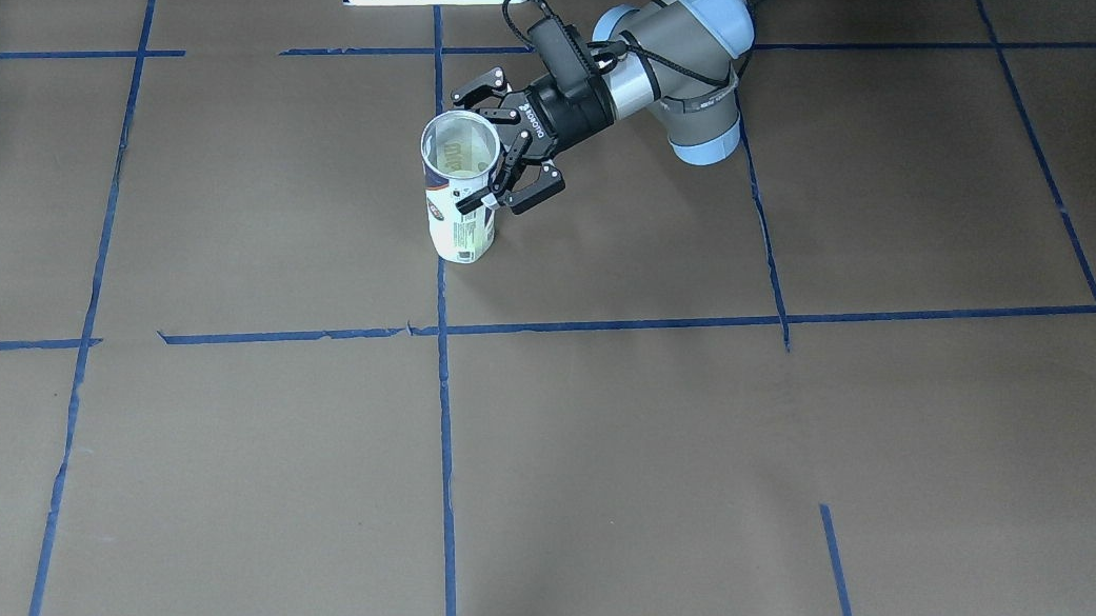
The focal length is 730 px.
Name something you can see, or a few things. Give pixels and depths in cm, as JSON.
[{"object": "yellow Wilson tennis ball", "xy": [454, 153], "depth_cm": 76.5}]
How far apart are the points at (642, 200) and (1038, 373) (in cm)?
49.4
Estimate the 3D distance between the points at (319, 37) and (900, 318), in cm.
82.7
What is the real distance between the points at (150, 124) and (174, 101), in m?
0.043
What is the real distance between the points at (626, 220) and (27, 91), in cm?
78.6
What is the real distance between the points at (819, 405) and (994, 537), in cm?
21.2
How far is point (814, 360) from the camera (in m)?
0.843
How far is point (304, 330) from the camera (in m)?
0.828
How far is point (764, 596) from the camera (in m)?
0.732
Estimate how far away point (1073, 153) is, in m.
0.974
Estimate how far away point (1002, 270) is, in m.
0.891
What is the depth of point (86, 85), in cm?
95.4
